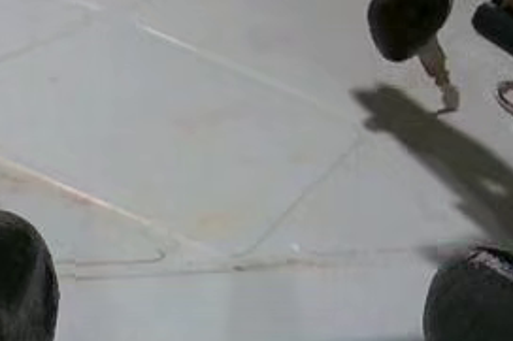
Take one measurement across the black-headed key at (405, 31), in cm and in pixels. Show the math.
Actual span ~ 2.3 cm
Edge pixels: (370, 33), (438, 31)
Span in pixels = sqrt((438 - 370)**2 + (33 - 31)**2) = 68 px
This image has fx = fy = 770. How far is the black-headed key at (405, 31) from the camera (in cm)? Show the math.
Depth = focal length * actual span / span in pixels = 770 * 2.3 / 68 = 26.0 cm
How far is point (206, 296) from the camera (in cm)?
20.0
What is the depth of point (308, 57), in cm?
32.4
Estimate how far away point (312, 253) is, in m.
0.22
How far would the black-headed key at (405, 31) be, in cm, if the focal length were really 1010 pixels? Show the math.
Depth = focal length * actual span / span in pixels = 1010 * 2.3 / 68 = 34.2 cm
